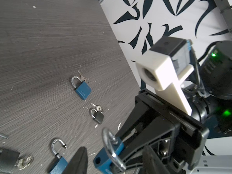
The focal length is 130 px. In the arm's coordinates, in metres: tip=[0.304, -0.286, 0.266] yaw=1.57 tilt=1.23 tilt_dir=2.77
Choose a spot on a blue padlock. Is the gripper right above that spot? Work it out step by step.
Blue padlock: at (105, 163)
Where the gripper would land: (14, 169)
Error right in the image ≈ 0.035 m
Error up in the image ≈ -0.001 m
Image right, in the arm's axes = (cos(yaw), sin(yaw)) = (cos(1.57), sin(1.57)) = (0.001, 1.000)
Image up, in the arm's axes = (-sin(yaw), cos(yaw)) = (-1.000, 0.001)
Move = error right · image right + error up · image up = 0.035 · (0.001, 1.000) + (-0.001) · (-1.000, 0.001) = (0.001, 0.035) m
Goal = tip + move = (0.304, -0.286) + (0.001, 0.035) = (0.305, -0.251) m
Distance to move = √(0.001² + 0.035²) = 0.035 m
Lined up (within 0.02 m)? 0.035 ≥ 0.02, so no
